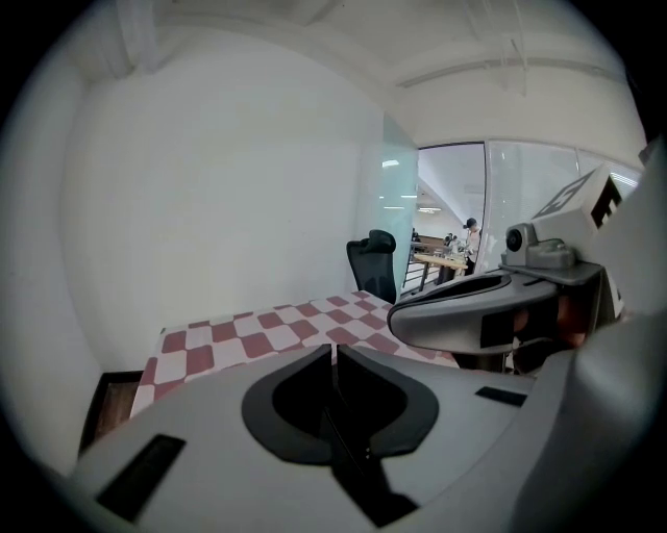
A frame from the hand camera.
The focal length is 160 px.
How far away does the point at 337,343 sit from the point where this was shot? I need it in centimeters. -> about 38.2cm
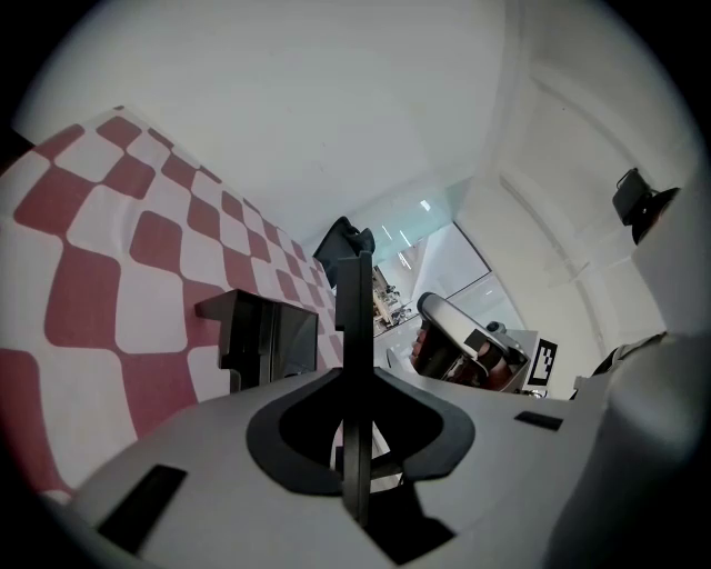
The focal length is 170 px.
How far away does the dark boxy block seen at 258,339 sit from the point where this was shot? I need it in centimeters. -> about 14.4cm
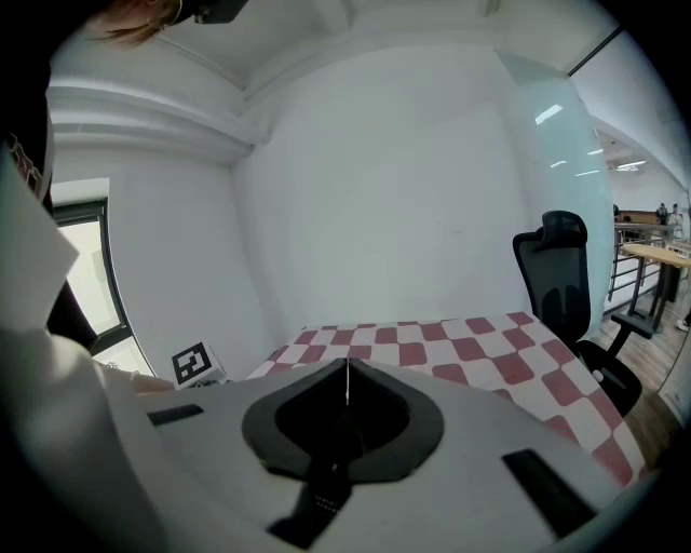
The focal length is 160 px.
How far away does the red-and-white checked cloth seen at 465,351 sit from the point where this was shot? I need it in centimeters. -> about 30.7cm
